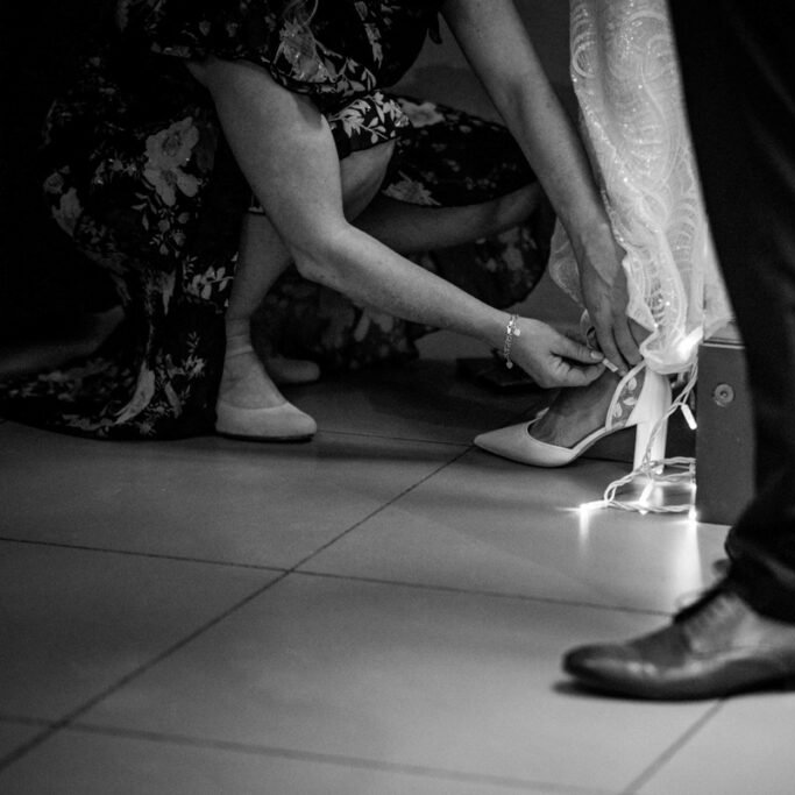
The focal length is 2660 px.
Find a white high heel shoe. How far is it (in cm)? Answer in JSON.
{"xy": [623, 413], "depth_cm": 318.2}
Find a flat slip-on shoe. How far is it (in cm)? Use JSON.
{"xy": [264, 424], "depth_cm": 334.1}
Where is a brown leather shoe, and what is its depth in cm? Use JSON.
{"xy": [715, 655], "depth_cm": 250.4}
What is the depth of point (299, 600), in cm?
276.8
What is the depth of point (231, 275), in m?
3.33
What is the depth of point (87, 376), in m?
3.51
